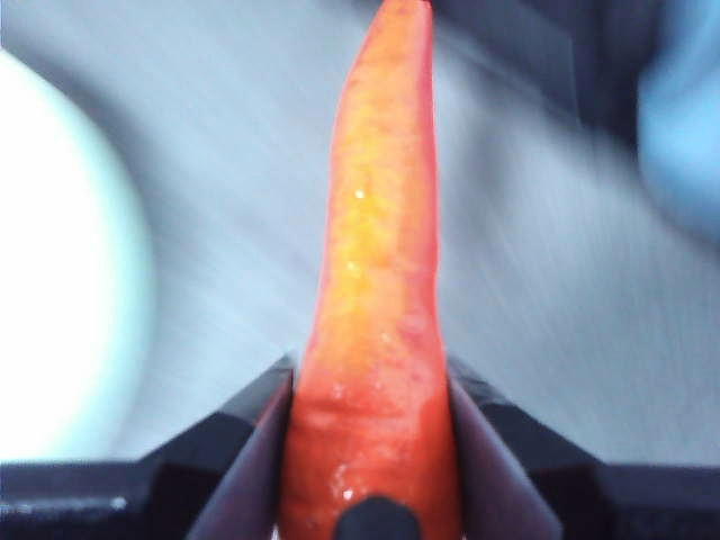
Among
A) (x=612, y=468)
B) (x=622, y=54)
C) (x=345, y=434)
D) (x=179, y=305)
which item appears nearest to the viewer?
(x=612, y=468)

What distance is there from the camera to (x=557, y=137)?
200mm

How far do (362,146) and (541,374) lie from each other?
11.7cm

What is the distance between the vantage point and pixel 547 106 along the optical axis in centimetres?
20.1

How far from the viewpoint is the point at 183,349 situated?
0.19 metres

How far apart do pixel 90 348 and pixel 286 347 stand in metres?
0.07

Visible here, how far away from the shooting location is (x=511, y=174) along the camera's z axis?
199 mm

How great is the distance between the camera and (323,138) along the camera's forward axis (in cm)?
20.1

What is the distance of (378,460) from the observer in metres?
0.09

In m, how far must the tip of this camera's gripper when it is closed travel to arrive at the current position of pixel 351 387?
0.04

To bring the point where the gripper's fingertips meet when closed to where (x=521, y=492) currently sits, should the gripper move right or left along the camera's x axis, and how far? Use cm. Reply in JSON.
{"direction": "right", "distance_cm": 2.5}

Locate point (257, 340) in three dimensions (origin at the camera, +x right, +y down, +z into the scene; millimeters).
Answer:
(-42, 27, 192)

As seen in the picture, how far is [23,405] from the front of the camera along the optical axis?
0.19 m

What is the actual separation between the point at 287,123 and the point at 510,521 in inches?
6.44

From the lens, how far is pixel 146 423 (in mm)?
189

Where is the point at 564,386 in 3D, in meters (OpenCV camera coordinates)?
(0.072, 0.044, 0.189)

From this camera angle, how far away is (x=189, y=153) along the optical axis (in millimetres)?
201

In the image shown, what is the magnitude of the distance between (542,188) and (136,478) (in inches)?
6.90

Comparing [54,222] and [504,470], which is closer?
[504,470]

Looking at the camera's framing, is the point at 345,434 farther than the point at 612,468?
Yes

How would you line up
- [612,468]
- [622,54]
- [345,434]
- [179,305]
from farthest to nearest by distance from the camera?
1. [179,305]
2. [622,54]
3. [345,434]
4. [612,468]

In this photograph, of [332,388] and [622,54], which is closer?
[332,388]

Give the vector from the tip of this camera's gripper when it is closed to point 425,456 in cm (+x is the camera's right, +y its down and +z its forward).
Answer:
(1.1, 0.9, -4.0)

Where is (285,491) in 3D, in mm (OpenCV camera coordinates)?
(-16, 42, 96)

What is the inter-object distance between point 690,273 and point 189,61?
0.21 meters

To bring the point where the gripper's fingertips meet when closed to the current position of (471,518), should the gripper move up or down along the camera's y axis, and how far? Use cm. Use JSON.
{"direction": "down", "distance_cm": 2.1}

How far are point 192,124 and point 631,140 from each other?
169 millimetres
